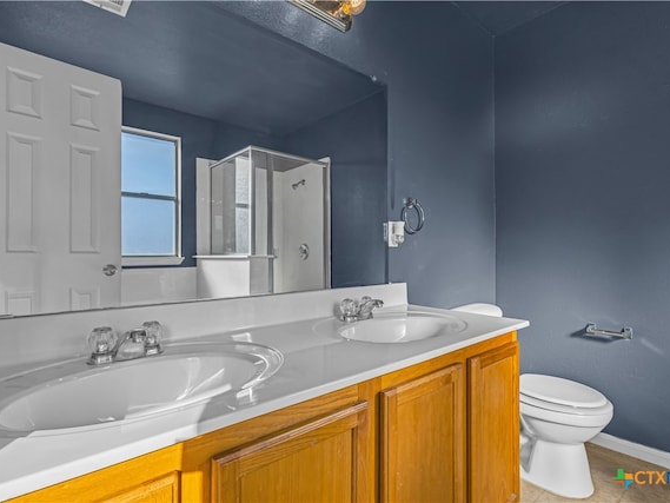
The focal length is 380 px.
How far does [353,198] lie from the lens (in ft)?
5.66

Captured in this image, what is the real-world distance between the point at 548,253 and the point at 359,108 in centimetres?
148

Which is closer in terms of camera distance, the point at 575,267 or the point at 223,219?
the point at 223,219

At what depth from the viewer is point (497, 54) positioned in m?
2.55

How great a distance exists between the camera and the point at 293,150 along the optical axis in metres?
1.48

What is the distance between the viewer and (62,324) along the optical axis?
37.6 inches

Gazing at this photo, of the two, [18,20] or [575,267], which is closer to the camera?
[18,20]

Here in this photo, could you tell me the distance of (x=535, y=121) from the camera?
2.36 metres

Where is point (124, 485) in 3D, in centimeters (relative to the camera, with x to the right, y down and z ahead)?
(-31, 35, 56)

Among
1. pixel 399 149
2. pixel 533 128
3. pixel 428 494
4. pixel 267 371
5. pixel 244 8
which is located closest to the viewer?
pixel 267 371

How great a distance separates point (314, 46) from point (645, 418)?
244cm

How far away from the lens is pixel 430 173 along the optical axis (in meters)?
2.07

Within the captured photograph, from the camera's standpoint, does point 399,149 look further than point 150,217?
Yes

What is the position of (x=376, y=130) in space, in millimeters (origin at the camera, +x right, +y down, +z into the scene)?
(197, -579, 1804)

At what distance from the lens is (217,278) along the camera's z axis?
1237 millimetres

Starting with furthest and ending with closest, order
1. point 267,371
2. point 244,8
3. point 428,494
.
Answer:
1. point 244,8
2. point 428,494
3. point 267,371

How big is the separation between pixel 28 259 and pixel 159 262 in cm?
30

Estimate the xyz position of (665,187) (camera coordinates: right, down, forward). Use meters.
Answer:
(1.66, -0.32, 1.89)

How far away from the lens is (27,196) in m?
0.93

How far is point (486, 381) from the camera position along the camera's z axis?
1.30 meters

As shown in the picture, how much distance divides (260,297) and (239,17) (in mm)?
986

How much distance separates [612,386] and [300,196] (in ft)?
6.53

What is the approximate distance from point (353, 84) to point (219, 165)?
81 cm
